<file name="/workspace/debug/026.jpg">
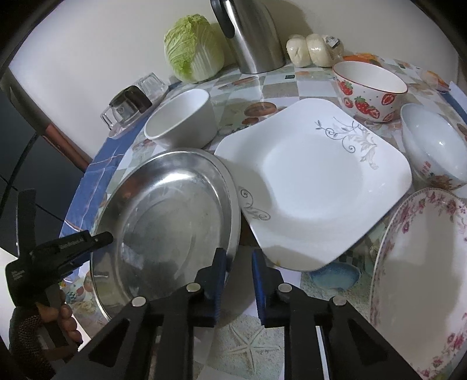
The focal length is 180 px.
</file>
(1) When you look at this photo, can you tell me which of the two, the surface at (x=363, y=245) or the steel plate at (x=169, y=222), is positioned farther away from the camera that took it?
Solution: steel plate at (x=169, y=222)
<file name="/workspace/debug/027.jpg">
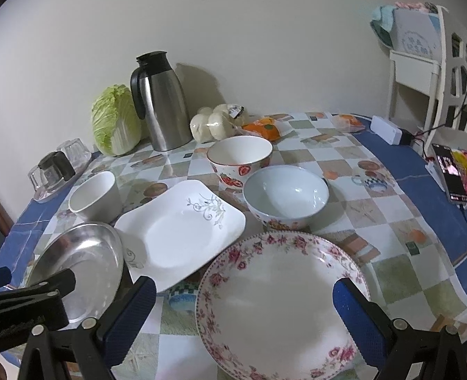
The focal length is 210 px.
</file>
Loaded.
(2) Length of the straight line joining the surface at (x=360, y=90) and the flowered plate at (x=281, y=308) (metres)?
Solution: 0.727
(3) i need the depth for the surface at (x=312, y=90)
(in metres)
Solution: 0.603
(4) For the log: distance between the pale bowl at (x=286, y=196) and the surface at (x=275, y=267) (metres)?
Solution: 0.117
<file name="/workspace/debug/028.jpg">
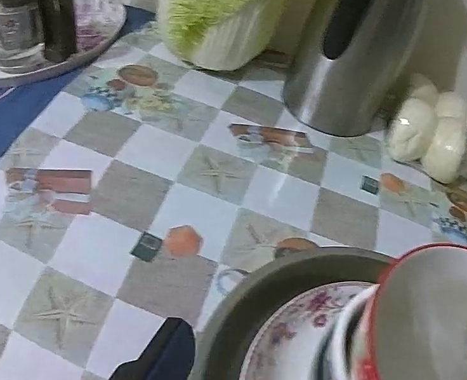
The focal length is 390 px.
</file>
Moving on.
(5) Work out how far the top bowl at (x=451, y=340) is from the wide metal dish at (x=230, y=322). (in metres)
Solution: 0.126
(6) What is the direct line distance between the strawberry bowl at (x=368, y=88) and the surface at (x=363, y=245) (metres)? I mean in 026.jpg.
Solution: 0.173
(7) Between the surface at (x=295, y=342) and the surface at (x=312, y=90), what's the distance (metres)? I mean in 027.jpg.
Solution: 0.676
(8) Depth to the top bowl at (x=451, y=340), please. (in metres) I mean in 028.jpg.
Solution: 0.137
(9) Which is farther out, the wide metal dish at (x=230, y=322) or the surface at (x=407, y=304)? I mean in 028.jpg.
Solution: wide metal dish at (x=230, y=322)
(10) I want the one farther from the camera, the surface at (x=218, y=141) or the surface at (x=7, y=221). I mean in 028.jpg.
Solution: surface at (x=218, y=141)
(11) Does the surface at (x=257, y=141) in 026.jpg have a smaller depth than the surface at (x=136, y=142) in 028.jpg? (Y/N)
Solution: Y
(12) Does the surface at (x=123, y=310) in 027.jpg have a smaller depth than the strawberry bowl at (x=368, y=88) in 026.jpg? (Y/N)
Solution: Y
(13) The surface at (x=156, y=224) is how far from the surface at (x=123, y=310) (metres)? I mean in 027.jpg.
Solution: 0.263
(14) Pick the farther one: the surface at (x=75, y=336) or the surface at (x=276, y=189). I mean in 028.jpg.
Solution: surface at (x=276, y=189)
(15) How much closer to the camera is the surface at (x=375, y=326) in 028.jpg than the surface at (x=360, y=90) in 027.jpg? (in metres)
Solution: 0.453
